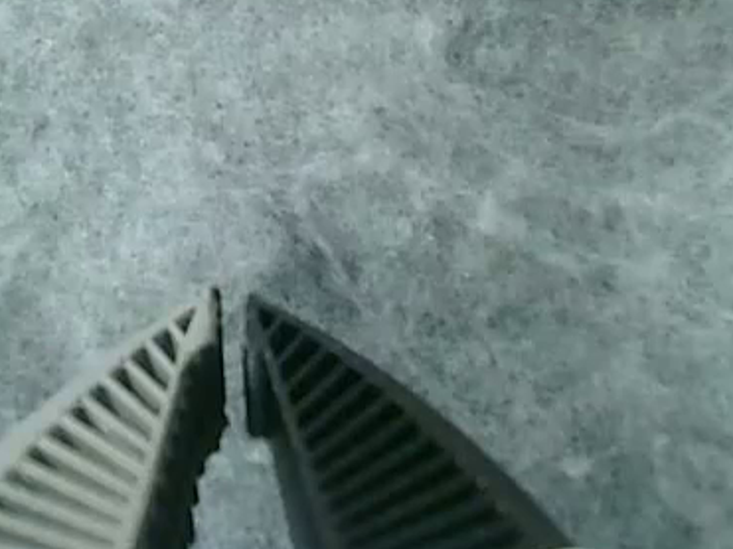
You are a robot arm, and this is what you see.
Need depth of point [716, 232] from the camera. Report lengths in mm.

I'd say 153 millimeters.

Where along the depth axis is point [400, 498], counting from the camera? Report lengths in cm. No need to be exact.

Point [400, 498] sits about 9 centimeters away.

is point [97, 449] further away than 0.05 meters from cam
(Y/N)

Y

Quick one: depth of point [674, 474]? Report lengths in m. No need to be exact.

I'd estimate 0.15 meters.

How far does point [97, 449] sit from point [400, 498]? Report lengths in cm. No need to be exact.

Straight line: 3 centimeters.

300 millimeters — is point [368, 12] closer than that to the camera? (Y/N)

Y

